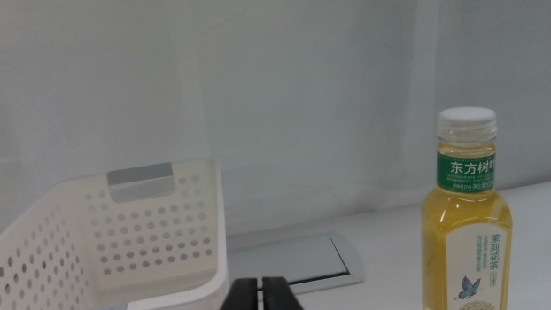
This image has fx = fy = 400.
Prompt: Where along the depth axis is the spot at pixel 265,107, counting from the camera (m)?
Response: 0.516

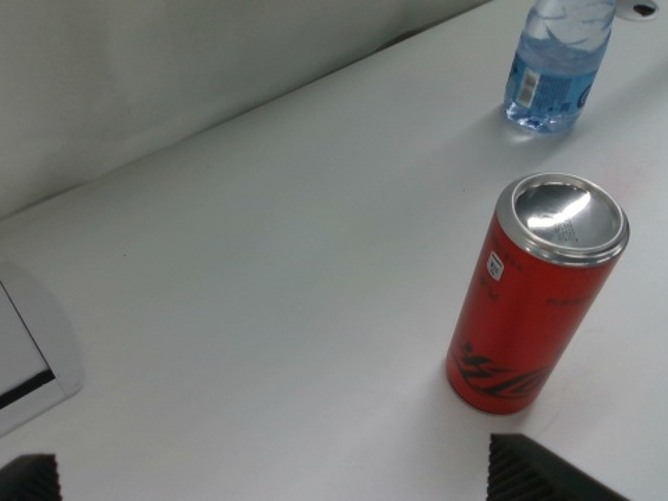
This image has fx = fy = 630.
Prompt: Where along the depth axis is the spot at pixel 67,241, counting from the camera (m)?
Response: 0.445

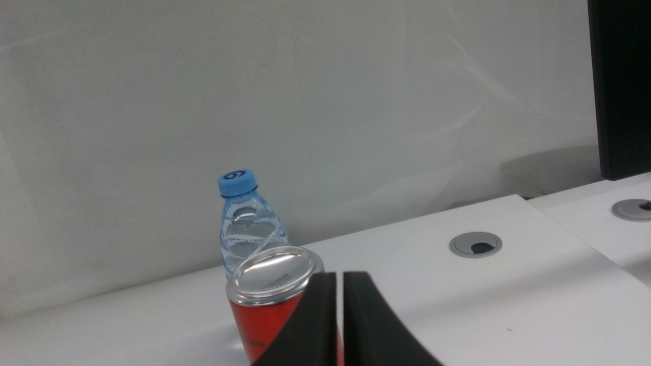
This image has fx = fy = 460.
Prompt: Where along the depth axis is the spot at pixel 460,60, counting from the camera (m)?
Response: 0.595

